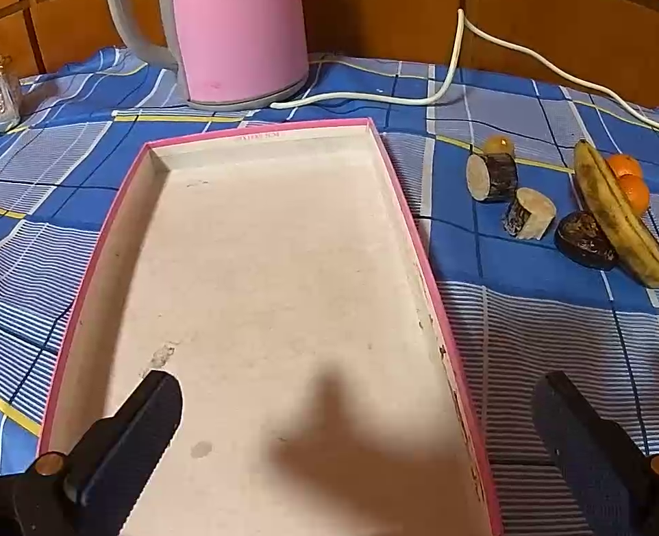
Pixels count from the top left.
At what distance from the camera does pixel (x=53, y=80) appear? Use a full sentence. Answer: The camera sees pixel (x=53, y=80) at a depth of 55.8cm.
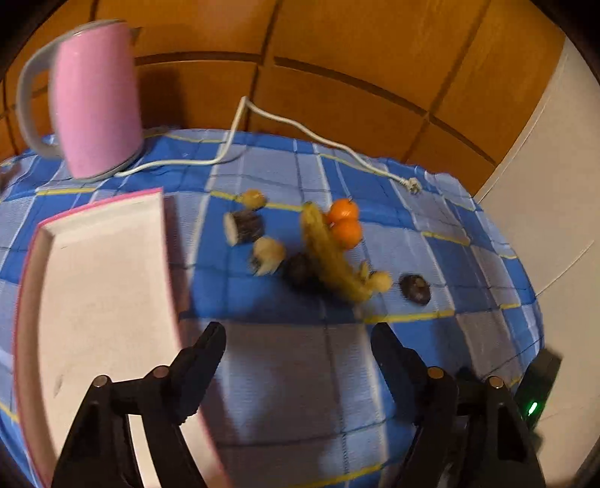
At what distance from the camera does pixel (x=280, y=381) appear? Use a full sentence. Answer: The camera sees pixel (x=280, y=381) at a depth of 16.4cm.
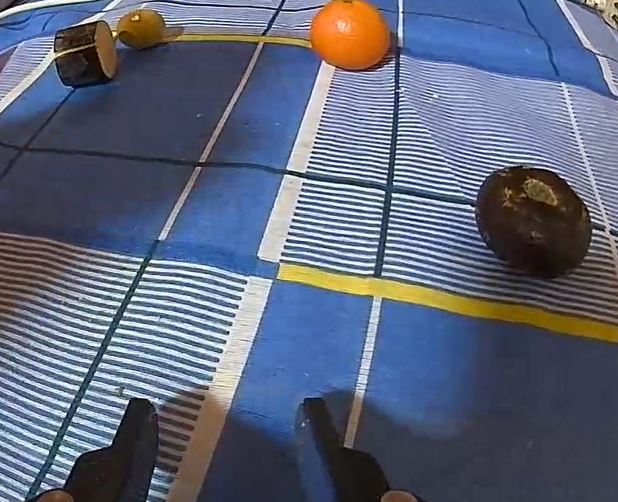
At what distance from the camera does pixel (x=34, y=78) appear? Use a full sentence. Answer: The camera sees pixel (x=34, y=78) at a depth of 23.8cm.
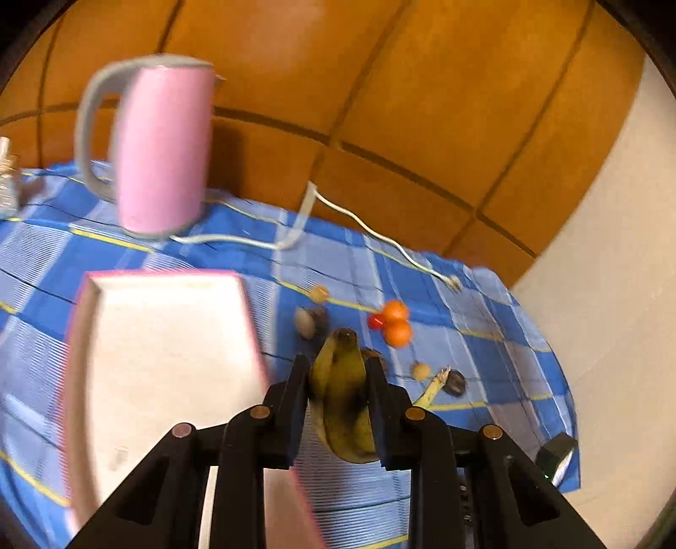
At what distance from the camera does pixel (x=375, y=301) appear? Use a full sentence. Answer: The camera sees pixel (x=375, y=301) at a depth of 40.6cm.
